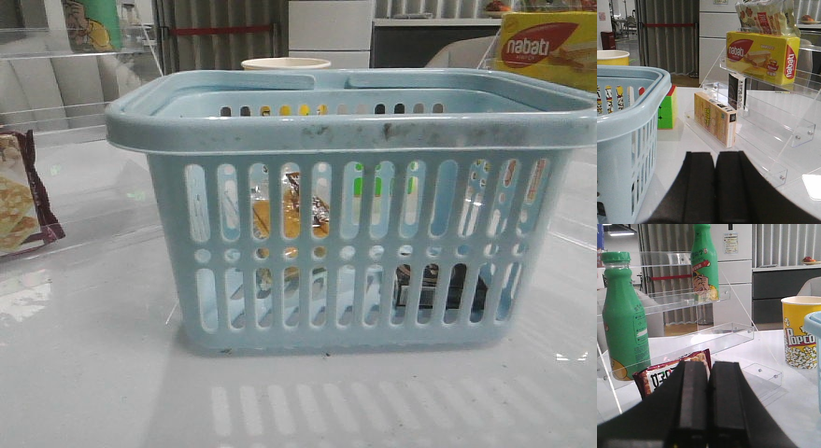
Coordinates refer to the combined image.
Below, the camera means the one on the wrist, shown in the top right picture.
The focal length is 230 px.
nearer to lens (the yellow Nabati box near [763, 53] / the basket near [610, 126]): the basket
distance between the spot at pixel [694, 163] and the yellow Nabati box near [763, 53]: 42 cm
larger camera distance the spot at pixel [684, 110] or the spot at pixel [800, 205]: the spot at pixel [684, 110]
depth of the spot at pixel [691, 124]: 61 cm
